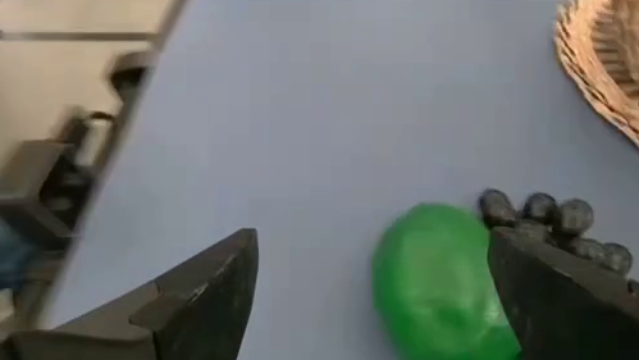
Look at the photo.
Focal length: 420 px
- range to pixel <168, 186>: 27.1 cm.
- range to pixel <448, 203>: 25.6 cm.
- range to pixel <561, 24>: 36.6 cm.
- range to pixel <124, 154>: 29.0 cm.
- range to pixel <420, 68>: 33.9 cm.
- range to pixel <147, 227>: 25.2 cm.
